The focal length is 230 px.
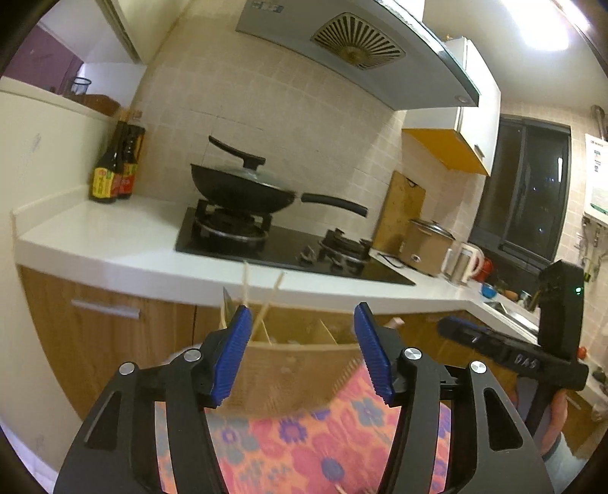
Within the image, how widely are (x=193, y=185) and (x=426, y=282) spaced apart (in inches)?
39.52

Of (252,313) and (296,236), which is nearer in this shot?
(252,313)

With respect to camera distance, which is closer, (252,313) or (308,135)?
(252,313)

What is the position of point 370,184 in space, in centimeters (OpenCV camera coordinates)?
(33.9, -34.6, 112.7)

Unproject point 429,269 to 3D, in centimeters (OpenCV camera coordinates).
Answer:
(61.7, 8.4, 103.3)

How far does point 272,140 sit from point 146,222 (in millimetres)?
599

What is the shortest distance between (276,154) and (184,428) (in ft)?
3.133

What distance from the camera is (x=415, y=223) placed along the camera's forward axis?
3.469 feet

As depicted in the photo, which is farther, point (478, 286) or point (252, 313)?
point (478, 286)

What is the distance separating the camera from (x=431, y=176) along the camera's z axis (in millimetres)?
1303

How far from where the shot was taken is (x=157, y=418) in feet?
0.594

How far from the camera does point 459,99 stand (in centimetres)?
63.4

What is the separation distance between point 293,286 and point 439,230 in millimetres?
876

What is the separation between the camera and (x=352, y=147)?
101.2 centimetres

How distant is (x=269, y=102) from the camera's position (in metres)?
0.790

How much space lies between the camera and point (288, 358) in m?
0.213

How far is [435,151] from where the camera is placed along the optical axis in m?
1.153
